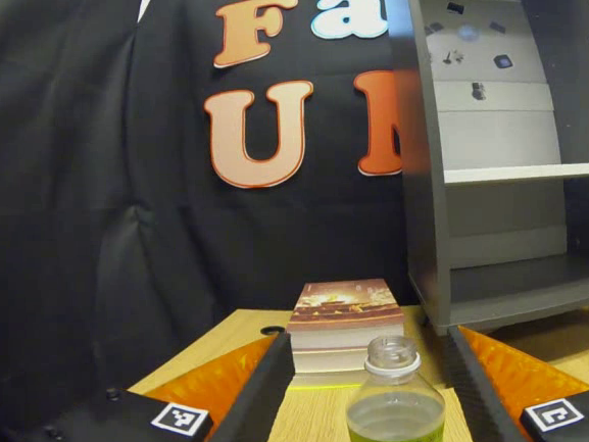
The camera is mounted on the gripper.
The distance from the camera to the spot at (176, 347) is 0.873 meters.
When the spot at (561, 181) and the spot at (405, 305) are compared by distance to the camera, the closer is the spot at (561, 181).
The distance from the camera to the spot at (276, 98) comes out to 0.805 meters.
